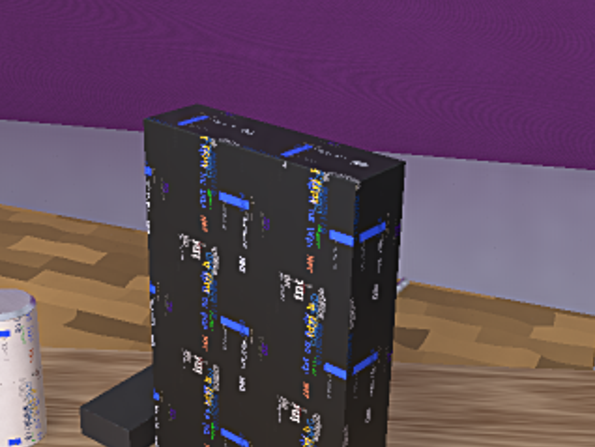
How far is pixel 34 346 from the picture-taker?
814 mm

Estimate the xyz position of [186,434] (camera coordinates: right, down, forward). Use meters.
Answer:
(-0.090, 0.172, 0.790)

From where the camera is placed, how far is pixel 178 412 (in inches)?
31.02

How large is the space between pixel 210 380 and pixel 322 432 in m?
0.110

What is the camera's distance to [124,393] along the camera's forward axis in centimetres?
87.2

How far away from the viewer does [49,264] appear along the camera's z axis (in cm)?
118.2

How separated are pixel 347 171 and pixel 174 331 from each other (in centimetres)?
22.6

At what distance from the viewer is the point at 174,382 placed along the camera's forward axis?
2.557 feet

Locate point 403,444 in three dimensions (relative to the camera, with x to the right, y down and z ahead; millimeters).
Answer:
(94, 196, 860)

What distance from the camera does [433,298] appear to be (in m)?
1.123

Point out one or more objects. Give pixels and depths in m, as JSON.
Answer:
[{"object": "can", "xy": [8, 369], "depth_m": 0.803}, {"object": "box", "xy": [274, 320], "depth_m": 0.682}]

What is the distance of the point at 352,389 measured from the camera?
664mm

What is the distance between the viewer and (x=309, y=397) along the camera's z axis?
682 millimetres
